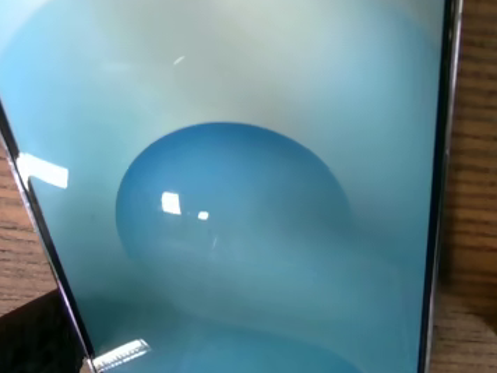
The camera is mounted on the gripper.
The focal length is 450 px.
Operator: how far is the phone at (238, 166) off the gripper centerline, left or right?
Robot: Left 10 mm.
